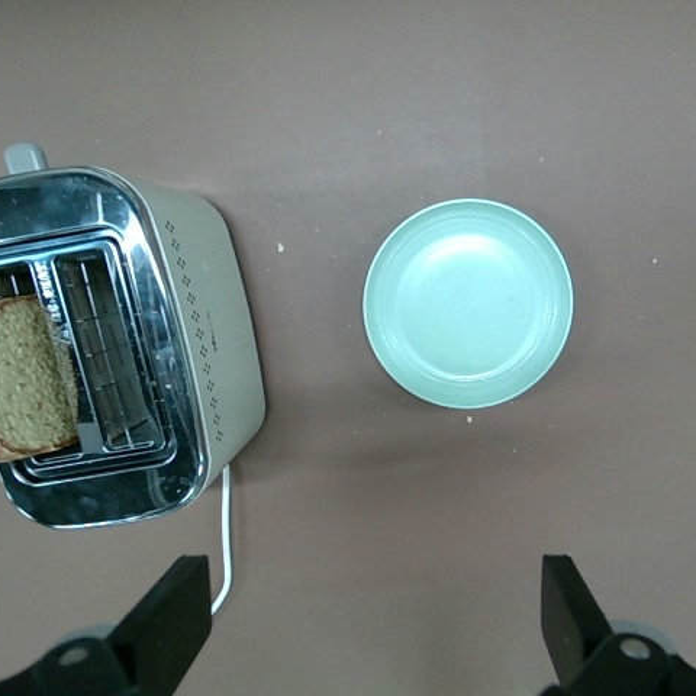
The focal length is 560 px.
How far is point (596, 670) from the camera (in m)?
0.098
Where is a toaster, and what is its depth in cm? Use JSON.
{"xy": [129, 264], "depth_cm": 36.7}
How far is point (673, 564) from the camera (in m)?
0.599
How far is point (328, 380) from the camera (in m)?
0.567
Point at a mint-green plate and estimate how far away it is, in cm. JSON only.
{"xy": [469, 290], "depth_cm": 54.4}
